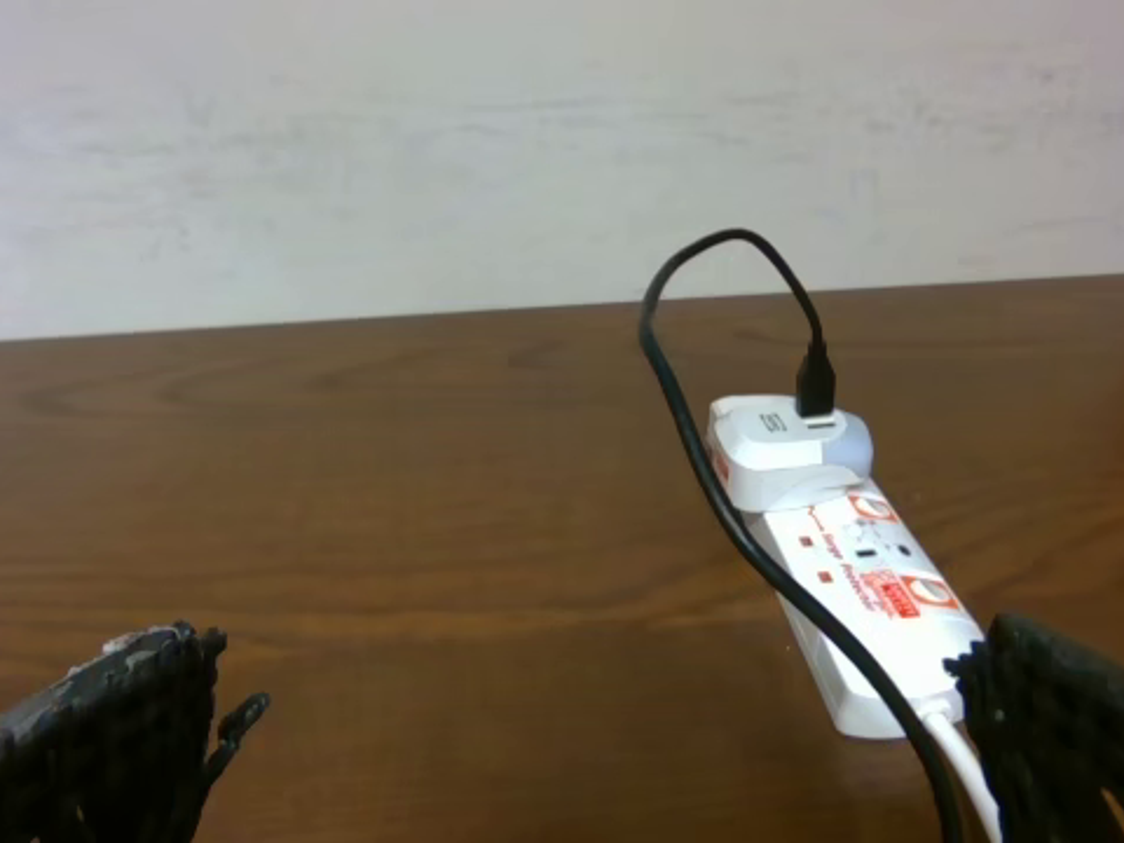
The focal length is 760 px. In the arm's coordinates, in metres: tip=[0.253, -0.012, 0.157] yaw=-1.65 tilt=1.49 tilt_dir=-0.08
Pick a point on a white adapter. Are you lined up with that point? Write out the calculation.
White adapter: pixel (794, 460)
Where the gripper would land if lowered straight down: below the image
Gap right in the image ≈ 0.090 m
Gap up in the image ≈ 0.221 m
Image right, in the arm's axes = (cos(yaw), sin(yaw)) = (cos(-1.65), sin(-1.65)) = (-0.079, -0.997)
Image up, in the arm's axes = (-sin(yaw), cos(yaw)) = (0.997, -0.079)
Move = gap right × image right + gap up × image up = 0.090 × (-0.079, -0.997) + 0.221 × (0.997, -0.079) = (0.213, -0.107) m
Goal = tip + move = (0.253, -0.012) + (0.213, -0.107) = (0.466, -0.119) m
Length of the move = √(0.213² + (-0.107)²) = 0.238 m
Lined up (within 0.02 m)? 0.238 ≥ 0.02, so no
